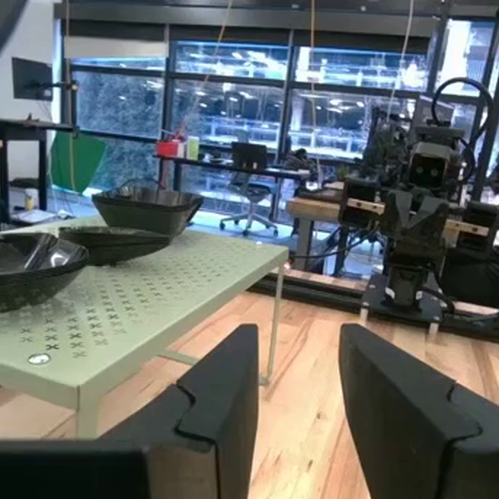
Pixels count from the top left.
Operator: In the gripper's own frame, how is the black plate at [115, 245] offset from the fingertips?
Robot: Left by 4.6 in, then down by 1.9 in, then forward by 9.2 in
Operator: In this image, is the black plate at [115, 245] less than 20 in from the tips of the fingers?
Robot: Yep
